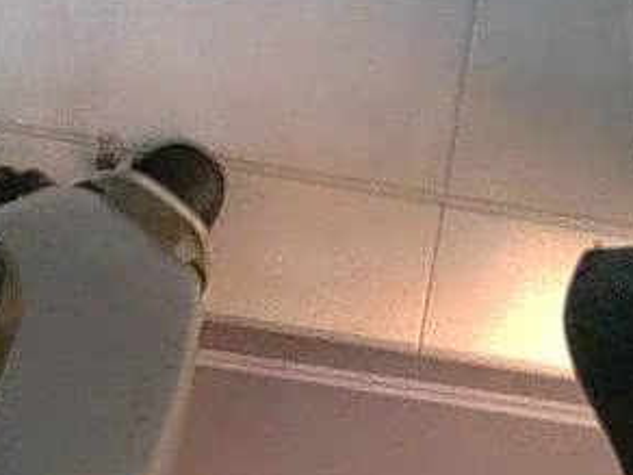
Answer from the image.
[request] what depth is the point at [441, 330] at
Measure in centimeters. Round it. Tell me briefly.
[reply] The point at [441, 330] is at a depth of 64 centimeters.
[request] Give me the range from the camera to the point at [360, 413]. Measure in centimeters. Round it. Answer in a sentence.
[reply] The distance from the camera to the point at [360, 413] is 64 centimeters.
[request] Please tell me the depth of the point at [391, 217] as seen from the camera. Measure in centimeters. Round it. Answer in a sentence.
[reply] From the viewpoint of this photo, the point at [391, 217] is 63 centimeters away.
[request] Find the depth of the point at [94, 74]. Measure in centimeters. Round it. Answer in a sentence.
[reply] The estimated depth of the point at [94, 74] from the camera is 59 centimeters.
[request] So how far away from us is the point at [302, 118] in this picture in centimeters? Round it. Answer in a sentence.
[reply] The image puts the point at [302, 118] at a depth of 61 centimeters.
[request] the depth at the point at [412, 417] in centimeters? Round it. Answer in a sentence.
[reply] Judging by eye, the point at [412, 417] is 64 centimeters from the camera.
